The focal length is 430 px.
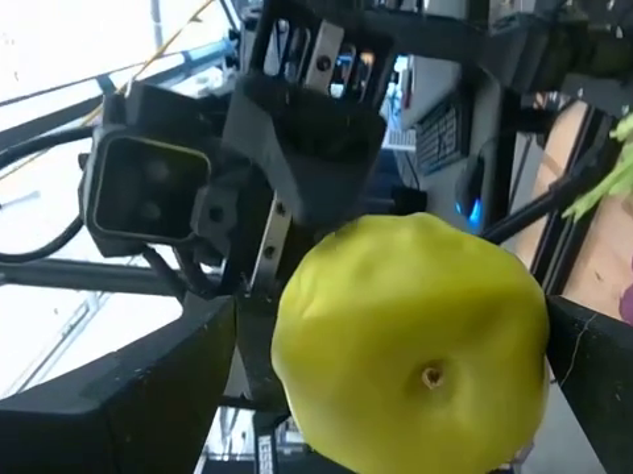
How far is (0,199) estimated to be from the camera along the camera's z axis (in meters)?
2.512

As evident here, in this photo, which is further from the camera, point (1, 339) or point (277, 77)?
point (1, 339)

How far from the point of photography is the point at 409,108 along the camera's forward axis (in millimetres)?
1179

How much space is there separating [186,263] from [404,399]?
13.2 cm

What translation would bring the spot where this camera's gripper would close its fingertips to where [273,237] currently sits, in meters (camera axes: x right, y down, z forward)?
(-0.037, -0.019, 0.070)

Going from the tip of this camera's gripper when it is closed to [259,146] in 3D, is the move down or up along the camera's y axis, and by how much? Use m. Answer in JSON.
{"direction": "up", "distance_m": 0.050}

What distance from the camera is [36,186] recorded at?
2.657 meters

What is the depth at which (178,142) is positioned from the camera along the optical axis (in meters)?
0.185

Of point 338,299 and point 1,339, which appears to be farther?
point 1,339

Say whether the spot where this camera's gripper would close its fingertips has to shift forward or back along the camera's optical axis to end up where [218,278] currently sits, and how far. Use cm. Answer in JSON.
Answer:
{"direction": "forward", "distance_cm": 9.0}

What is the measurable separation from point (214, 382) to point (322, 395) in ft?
0.081

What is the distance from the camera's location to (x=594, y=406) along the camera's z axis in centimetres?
8.2

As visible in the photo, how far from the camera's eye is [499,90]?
30.10 inches

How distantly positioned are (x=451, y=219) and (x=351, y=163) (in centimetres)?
90.4

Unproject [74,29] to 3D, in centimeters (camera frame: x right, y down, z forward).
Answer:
(-165.9, -143.3, 309.2)

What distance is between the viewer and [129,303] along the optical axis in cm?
346.2

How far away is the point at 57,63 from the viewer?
2953 millimetres

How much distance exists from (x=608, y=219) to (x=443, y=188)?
22.52 inches

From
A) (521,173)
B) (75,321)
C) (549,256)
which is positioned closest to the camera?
(549,256)

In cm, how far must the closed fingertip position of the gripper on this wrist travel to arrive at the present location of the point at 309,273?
2.4

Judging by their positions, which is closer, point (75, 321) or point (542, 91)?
point (542, 91)

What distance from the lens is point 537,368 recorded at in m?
0.094

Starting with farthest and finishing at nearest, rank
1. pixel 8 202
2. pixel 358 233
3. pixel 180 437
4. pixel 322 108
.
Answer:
pixel 8 202 → pixel 322 108 → pixel 358 233 → pixel 180 437

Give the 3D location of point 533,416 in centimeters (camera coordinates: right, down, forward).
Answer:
(5.1, 4.2, 9.5)

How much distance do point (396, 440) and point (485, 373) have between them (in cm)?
2.7

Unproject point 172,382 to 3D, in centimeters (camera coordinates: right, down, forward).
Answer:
(-2.5, 2.6, 7.7)

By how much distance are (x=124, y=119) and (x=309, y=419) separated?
14.2cm
